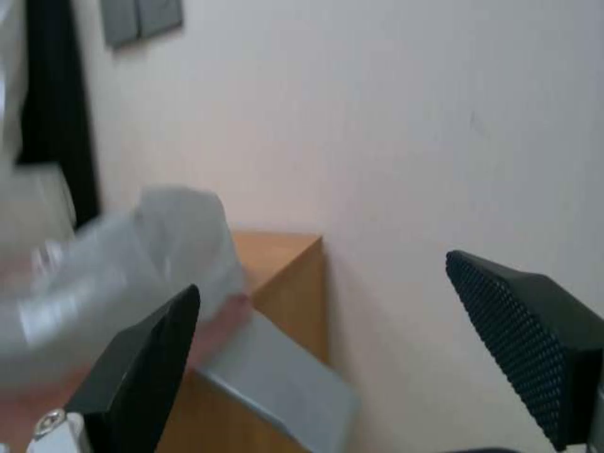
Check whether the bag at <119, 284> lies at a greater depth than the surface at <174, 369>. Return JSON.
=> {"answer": true}
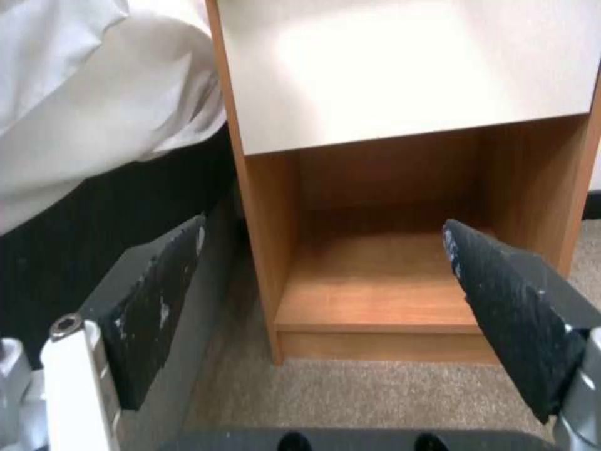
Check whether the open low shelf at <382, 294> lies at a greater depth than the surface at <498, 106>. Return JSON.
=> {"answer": true}
